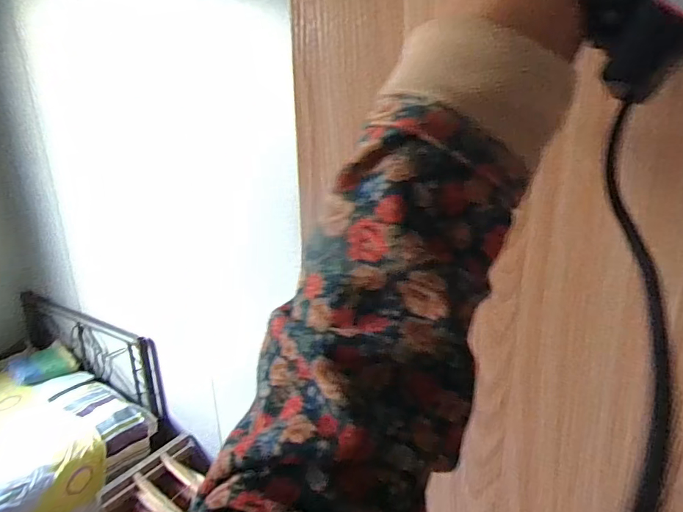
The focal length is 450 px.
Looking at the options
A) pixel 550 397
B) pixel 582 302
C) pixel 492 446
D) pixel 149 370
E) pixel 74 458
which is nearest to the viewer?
pixel 582 302

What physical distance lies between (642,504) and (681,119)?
23.8 centimetres

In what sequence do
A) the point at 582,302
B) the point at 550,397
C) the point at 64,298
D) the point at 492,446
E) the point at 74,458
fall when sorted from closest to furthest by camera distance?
the point at 582,302 → the point at 550,397 → the point at 492,446 → the point at 74,458 → the point at 64,298

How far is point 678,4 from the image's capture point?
0.544ft

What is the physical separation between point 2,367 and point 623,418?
2082mm

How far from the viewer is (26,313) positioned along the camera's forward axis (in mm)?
1710

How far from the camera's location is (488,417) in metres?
0.329

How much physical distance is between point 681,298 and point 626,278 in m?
0.027

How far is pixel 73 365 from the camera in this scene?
5.967 ft

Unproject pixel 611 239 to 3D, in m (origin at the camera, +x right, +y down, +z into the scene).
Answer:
(0.154, -0.009, 0.256)

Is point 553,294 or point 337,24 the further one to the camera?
point 337,24

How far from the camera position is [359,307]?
6.81 inches

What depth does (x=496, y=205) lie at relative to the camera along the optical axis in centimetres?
18.5

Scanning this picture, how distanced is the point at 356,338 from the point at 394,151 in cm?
7.3

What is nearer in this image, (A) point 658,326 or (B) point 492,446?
(A) point 658,326

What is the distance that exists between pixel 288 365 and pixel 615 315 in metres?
0.203

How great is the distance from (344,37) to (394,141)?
0.176 metres

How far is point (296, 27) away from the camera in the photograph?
0.331 metres

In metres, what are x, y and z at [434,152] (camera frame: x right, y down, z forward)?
(0.036, -0.040, 0.172)

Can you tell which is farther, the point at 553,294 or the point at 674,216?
the point at 553,294

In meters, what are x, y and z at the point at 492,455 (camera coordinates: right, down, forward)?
(0.114, 0.151, 0.338)

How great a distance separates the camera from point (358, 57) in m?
0.309

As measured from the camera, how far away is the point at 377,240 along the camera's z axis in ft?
0.549
